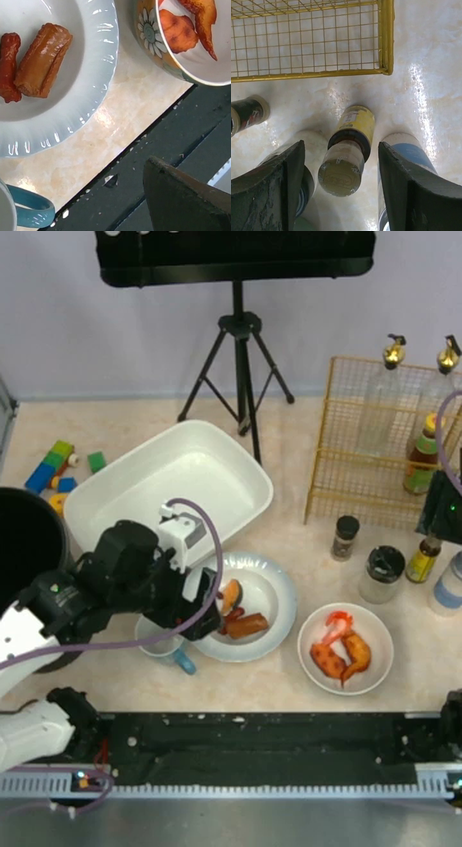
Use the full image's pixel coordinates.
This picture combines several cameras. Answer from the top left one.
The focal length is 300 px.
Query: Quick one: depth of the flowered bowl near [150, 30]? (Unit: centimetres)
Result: Around 28.1 centimetres.
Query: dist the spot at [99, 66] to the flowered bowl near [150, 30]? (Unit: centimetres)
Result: Around 5.6 centimetres.
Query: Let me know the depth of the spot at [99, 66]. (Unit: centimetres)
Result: Around 28.4 centimetres.
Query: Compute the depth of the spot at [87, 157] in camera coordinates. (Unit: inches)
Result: Around 13.0 inches.
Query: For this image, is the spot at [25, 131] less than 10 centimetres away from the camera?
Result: No.
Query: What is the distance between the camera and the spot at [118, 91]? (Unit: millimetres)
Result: Around 343 millimetres.
